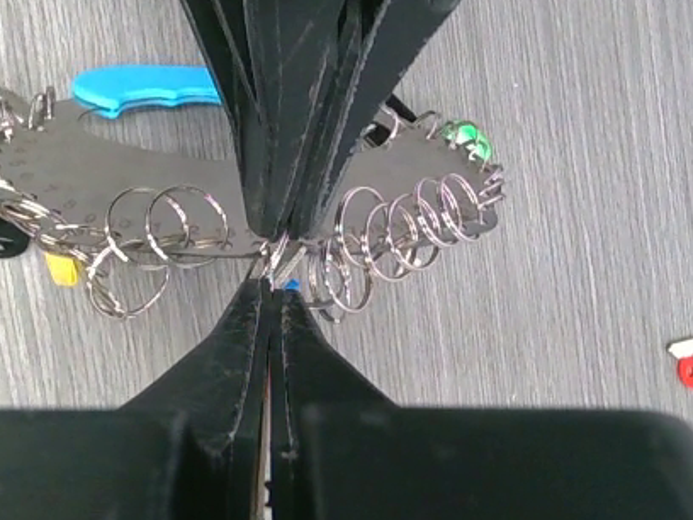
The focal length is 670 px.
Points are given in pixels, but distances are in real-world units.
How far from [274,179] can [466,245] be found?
0.18 meters

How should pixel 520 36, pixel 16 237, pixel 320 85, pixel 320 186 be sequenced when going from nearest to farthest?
pixel 320 85 → pixel 320 186 → pixel 16 237 → pixel 520 36

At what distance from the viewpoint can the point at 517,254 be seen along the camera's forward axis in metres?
0.32

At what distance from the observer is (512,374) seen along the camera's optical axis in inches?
12.68

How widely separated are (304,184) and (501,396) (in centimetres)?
20.7

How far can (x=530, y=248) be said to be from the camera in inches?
12.62

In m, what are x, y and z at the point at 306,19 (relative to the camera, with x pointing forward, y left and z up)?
(0.108, 0.007, 0.040)

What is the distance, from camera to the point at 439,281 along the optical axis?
1.005ft

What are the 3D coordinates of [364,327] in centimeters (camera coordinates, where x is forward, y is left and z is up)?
(29.6, -0.7, -2.9)

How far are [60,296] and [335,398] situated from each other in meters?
0.20

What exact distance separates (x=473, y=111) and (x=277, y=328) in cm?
22.0

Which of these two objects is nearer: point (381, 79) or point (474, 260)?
point (381, 79)

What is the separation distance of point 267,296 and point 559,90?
23.6cm

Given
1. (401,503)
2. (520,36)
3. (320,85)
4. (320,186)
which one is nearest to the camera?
(401,503)

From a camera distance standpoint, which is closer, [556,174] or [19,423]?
[19,423]

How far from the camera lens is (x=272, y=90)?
120 mm

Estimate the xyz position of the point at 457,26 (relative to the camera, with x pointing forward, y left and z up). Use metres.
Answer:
(0.299, -0.050, 0.105)

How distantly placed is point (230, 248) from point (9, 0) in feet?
0.49

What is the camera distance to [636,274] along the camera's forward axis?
1.119 feet

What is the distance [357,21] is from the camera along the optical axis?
114mm

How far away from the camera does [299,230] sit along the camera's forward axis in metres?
0.16

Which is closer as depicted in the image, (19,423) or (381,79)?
(19,423)

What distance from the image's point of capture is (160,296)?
26.1cm
